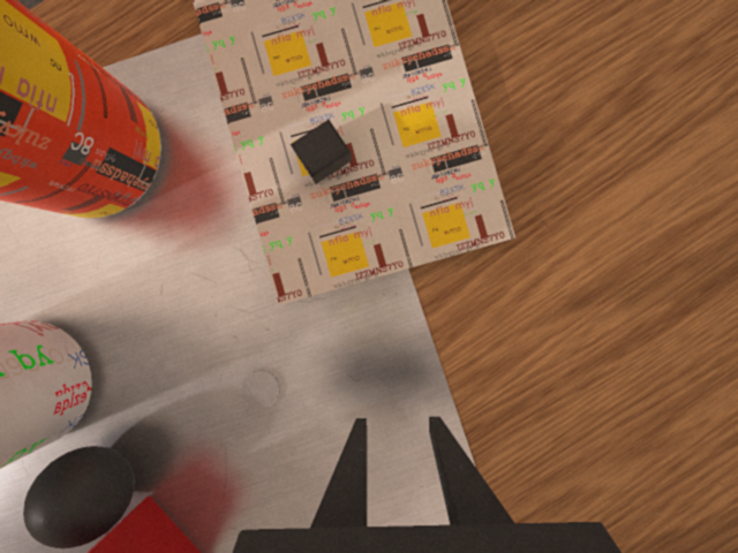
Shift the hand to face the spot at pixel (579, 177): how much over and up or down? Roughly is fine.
Correction is 10 cm right and 9 cm up.
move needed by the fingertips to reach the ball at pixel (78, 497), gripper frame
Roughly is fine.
The move is 14 cm left, 4 cm down and 0 cm forward.
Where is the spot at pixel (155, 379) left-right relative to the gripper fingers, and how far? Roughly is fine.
Approximately 13 cm left.
